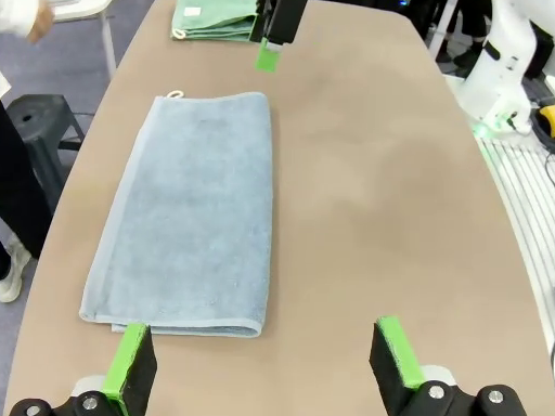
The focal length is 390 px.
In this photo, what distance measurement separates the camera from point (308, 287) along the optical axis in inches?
15.82

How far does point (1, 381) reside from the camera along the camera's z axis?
1010 millimetres

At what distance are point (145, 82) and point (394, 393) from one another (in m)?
0.599

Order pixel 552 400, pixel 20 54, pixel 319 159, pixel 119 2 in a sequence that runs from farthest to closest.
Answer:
pixel 119 2 → pixel 20 54 → pixel 319 159 → pixel 552 400

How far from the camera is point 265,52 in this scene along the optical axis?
16.51 inches

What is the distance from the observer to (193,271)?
0.397 m

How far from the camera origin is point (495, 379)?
1.159 feet

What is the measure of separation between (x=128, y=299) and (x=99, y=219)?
0.112 meters

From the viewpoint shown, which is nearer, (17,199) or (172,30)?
(172,30)

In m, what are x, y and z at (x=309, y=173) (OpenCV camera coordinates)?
(0.041, -0.043, 0.498)

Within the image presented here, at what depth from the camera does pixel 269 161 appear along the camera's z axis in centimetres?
48.5

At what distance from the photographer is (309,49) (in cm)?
69.0

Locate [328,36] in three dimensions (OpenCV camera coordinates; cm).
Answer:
(10.4, -34.2, 73.1)

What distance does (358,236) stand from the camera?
0.448 m

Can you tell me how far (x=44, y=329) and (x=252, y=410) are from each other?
0.727ft

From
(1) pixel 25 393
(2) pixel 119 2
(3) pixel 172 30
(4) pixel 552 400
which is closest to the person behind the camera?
(1) pixel 25 393

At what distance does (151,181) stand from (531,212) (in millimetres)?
728

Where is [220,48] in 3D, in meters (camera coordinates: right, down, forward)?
(-0.100, -0.289, 0.666)

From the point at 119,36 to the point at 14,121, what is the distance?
135.7 cm

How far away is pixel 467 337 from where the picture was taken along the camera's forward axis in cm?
38.2

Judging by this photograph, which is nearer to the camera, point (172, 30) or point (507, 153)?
point (172, 30)

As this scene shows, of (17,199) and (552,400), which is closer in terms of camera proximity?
(552,400)

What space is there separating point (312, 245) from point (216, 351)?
0.158 metres
